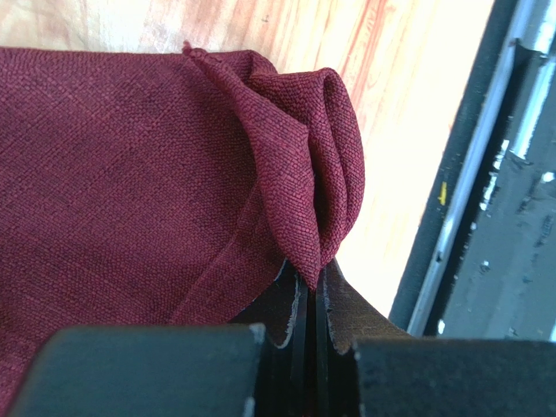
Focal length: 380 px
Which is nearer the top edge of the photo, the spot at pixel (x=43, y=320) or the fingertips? The fingertips
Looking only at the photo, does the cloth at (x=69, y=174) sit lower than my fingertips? No
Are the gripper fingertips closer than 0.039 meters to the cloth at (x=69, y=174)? No
